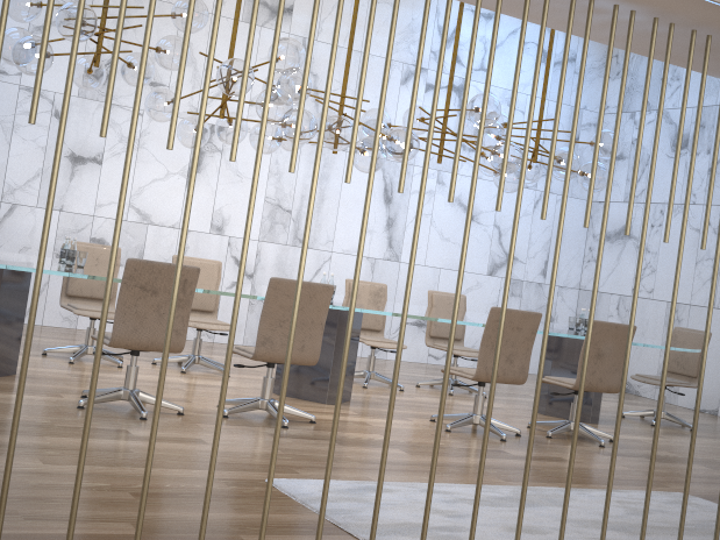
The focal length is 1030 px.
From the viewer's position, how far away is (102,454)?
5337mm

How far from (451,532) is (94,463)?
177 cm

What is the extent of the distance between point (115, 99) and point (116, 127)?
307 mm

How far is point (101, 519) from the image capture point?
4171 mm

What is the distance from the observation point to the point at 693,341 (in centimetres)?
1078

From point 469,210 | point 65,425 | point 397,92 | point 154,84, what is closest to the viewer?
point 469,210

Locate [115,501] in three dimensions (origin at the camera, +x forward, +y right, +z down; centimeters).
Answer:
(448, -106, 100)

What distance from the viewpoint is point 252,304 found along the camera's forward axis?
12.2 metres

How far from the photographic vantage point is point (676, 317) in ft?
43.1

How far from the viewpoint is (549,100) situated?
14.2 metres

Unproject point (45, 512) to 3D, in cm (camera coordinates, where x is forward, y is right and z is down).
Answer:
(414, -126, 97)

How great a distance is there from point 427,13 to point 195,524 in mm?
2290

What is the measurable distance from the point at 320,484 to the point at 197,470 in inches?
25.0

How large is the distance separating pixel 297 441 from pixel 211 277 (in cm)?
335

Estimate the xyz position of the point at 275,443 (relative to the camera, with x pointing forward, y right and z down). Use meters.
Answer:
(3.85, -0.32, 0.64)

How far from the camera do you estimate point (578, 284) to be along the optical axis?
14674 millimetres

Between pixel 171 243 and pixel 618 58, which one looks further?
pixel 618 58

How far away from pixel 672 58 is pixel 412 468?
2786 mm

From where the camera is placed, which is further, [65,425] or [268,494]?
[65,425]

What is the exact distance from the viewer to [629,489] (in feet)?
22.0

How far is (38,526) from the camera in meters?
3.94

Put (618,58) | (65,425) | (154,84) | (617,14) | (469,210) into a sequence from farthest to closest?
(618,58), (154,84), (65,425), (617,14), (469,210)

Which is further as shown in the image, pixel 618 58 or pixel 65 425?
pixel 618 58
